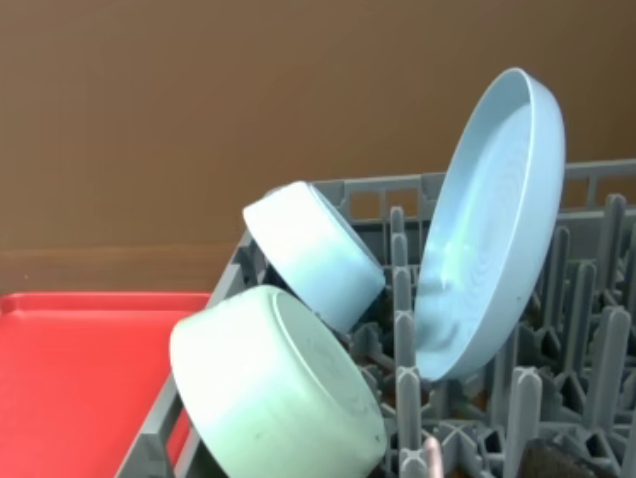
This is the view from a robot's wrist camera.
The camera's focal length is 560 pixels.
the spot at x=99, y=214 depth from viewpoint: 0.665 meters
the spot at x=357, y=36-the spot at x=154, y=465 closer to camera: the spot at x=154, y=465
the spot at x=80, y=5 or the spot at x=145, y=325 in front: the spot at x=145, y=325
